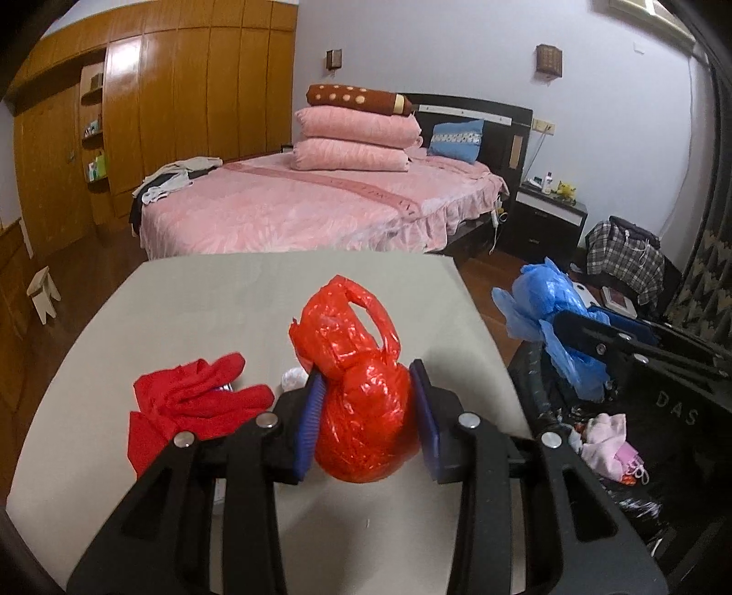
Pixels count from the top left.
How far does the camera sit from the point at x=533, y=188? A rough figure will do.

1.49 metres.

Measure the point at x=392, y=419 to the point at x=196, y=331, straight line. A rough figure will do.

0.29 metres.

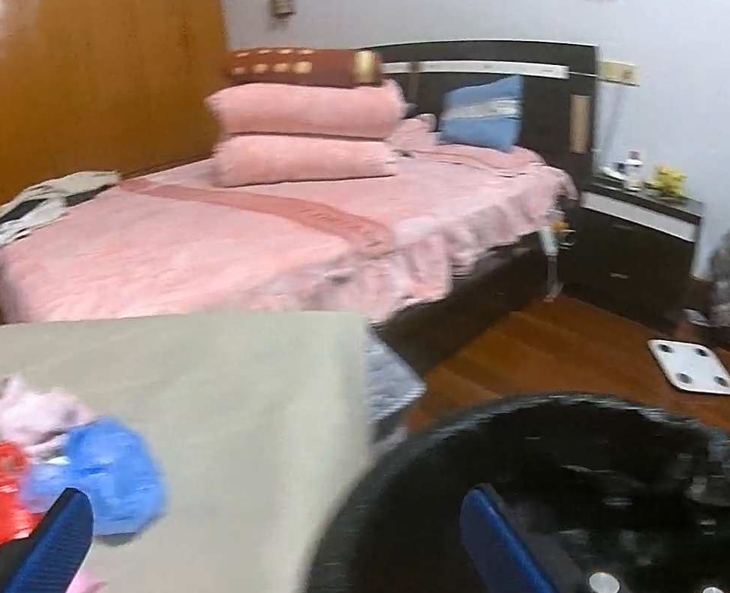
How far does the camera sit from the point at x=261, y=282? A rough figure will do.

0.80 metres.

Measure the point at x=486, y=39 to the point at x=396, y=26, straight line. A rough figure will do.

0.57 metres.

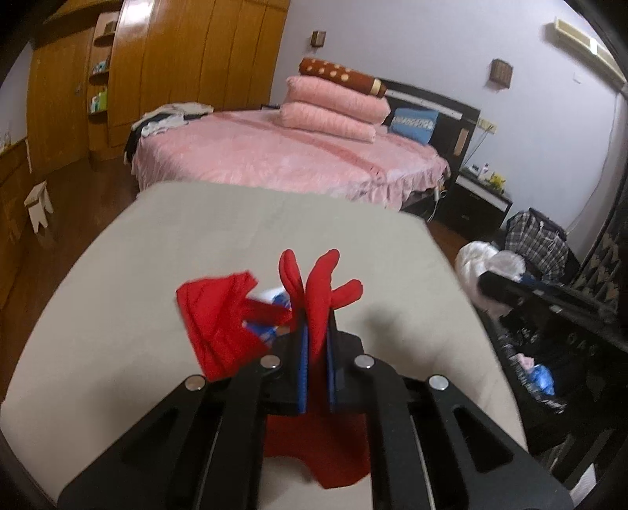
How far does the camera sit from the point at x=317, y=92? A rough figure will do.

1.14 metres.

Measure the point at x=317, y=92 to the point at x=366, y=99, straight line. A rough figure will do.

0.29 metres.

